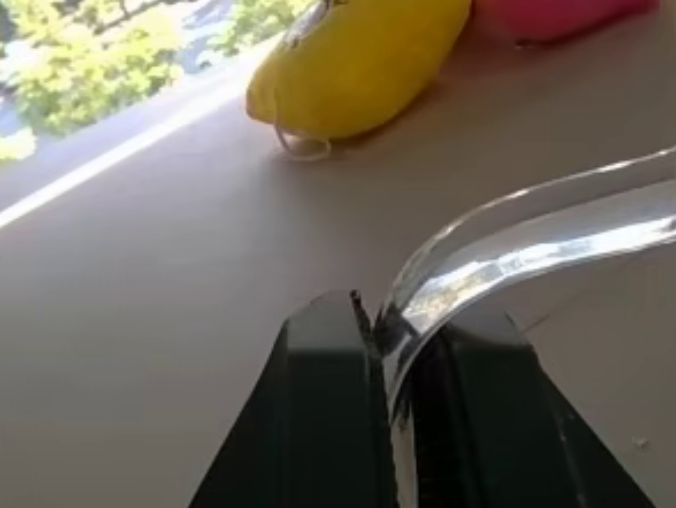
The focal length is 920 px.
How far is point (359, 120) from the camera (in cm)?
37.6
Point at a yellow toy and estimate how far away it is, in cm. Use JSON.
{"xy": [375, 37], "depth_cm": 37.3}
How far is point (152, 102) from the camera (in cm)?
66.4
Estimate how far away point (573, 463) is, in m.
0.07
